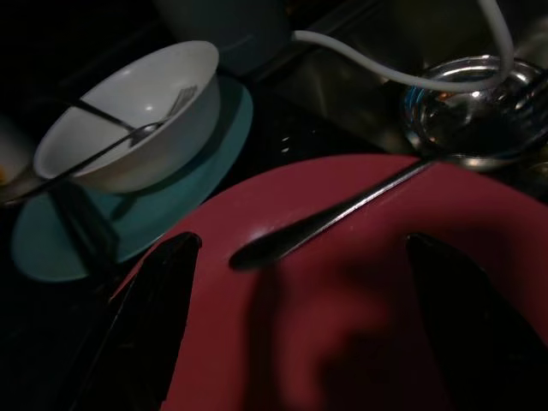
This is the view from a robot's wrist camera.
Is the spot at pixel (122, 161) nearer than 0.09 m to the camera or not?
No
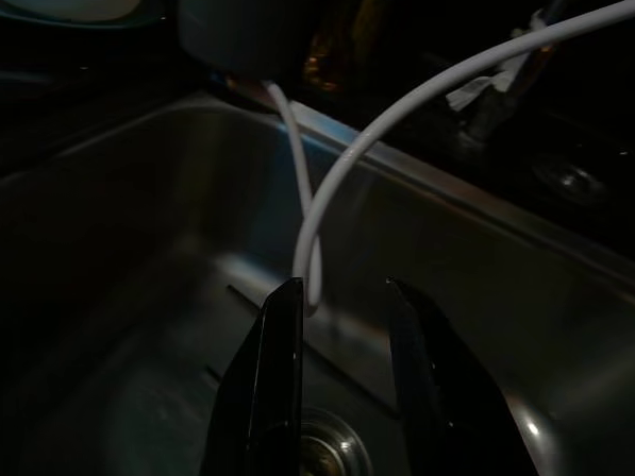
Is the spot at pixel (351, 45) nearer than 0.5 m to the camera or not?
Yes
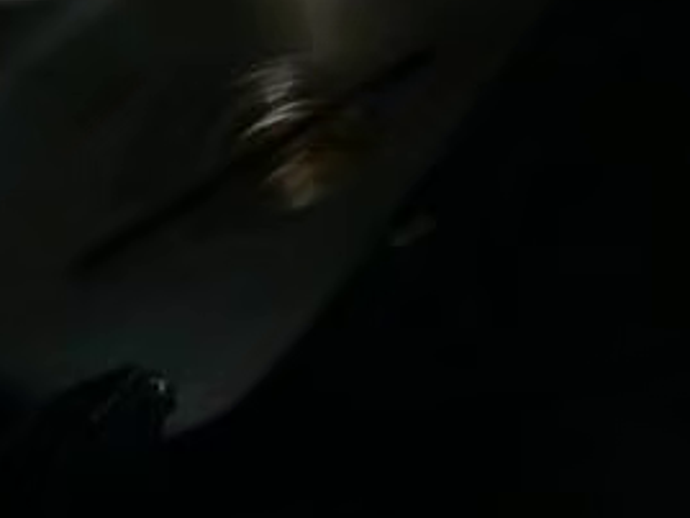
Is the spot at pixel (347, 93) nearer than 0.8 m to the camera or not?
Yes
